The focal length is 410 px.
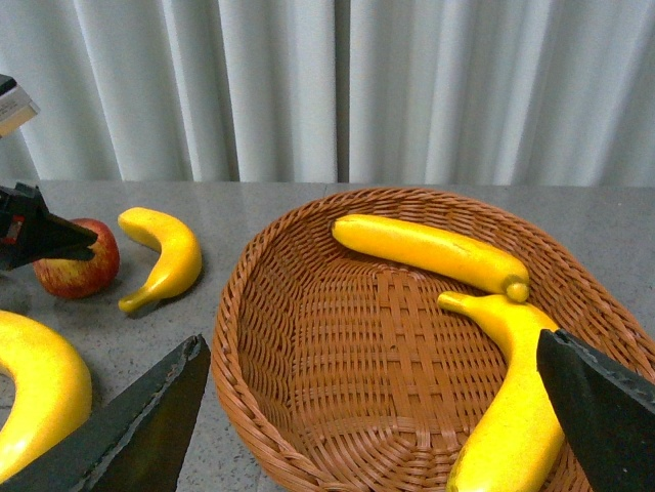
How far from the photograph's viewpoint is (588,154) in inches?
23.73

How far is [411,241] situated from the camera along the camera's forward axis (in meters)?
0.38

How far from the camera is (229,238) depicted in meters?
0.49

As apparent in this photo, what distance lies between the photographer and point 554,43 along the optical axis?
20.77 inches

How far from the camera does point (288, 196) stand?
60.1 centimetres

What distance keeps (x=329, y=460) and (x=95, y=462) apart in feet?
0.64

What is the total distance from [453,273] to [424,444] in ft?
0.53

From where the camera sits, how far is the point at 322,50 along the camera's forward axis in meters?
0.56

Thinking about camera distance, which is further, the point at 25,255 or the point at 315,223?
the point at 315,223

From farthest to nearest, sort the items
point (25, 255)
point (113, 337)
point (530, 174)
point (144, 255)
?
point (530, 174)
point (144, 255)
point (113, 337)
point (25, 255)

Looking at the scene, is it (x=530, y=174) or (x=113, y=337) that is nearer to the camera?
(x=113, y=337)

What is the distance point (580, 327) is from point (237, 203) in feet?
1.46

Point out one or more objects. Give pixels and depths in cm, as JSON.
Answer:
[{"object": "straight banana", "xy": [426, 250], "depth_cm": 36.9}, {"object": "curved banana", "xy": [507, 429], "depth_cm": 20.7}]

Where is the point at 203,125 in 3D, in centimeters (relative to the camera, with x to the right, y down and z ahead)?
(-19.4, -19.5, 63.0)

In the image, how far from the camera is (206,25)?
1.896ft

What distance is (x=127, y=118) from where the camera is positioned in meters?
0.63

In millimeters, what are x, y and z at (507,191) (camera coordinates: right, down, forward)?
(268, -90, 608)

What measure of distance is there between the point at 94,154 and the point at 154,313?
0.47m
